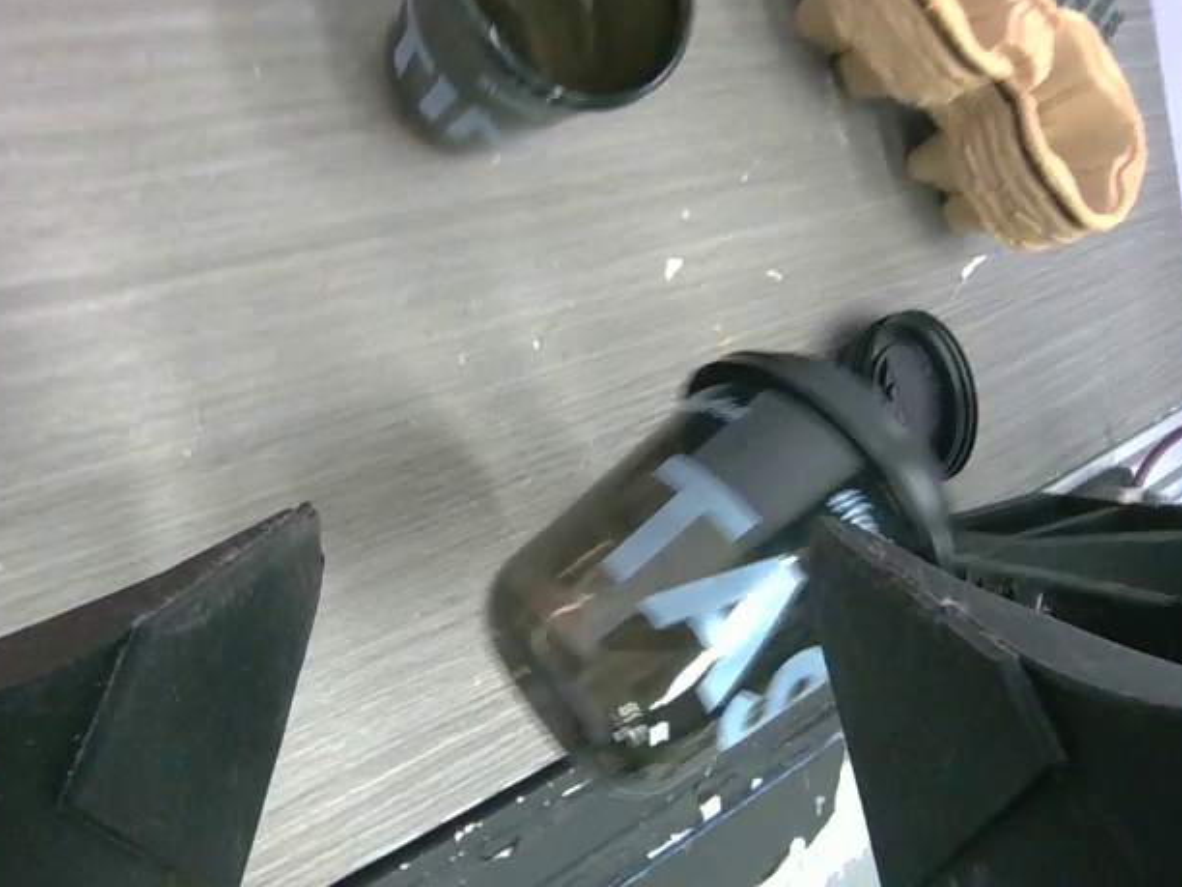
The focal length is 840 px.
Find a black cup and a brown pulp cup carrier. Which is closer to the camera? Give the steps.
Black cup: pixel (591, 57), depth ~ 30.2 cm
Brown pulp cup carrier: pixel (937, 26), depth ~ 37.2 cm
Comparison: 30.2 < 37.2
Answer: black cup
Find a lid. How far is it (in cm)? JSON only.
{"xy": [904, 354], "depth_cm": 45.4}
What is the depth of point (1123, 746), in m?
0.065
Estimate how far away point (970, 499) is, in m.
0.506
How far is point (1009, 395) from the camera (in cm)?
52.9
